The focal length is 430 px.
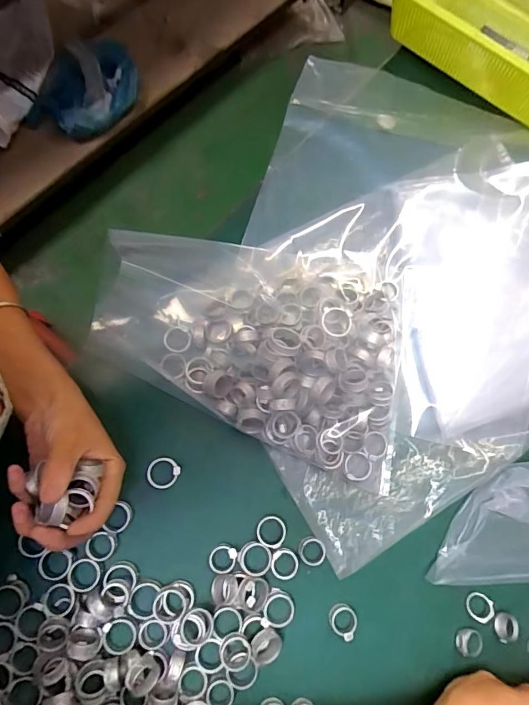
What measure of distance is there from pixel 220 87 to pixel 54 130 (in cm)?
54.0

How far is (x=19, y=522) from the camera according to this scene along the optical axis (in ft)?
0.94

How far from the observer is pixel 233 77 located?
132.8 centimetres

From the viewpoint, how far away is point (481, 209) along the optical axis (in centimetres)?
44.5

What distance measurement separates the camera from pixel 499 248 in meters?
0.43

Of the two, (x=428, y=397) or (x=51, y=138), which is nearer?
(x=428, y=397)

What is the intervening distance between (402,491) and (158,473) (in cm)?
22.4

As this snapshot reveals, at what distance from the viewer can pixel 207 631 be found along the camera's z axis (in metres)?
0.35

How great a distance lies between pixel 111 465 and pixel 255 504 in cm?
12.9

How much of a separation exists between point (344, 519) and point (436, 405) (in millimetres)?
137

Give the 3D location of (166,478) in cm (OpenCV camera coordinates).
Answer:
(-8.7, 11.1, 37.4)

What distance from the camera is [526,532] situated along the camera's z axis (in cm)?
37.1

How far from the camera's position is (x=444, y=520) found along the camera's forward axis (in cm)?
39.4

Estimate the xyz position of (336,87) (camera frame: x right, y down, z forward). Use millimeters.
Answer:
(85, -314, 503)

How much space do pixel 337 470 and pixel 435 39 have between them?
1.543 feet

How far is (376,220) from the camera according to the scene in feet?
1.48

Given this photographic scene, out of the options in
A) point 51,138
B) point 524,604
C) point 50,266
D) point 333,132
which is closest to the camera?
point 524,604

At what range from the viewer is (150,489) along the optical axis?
1.222ft

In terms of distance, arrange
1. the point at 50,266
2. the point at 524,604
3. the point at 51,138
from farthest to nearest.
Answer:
the point at 50,266
the point at 51,138
the point at 524,604

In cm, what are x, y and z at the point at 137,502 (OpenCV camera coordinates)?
(-11.0, 13.1, 37.0)

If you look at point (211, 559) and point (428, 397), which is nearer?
point (211, 559)

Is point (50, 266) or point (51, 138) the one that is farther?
point (50, 266)

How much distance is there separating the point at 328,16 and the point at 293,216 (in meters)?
1.39
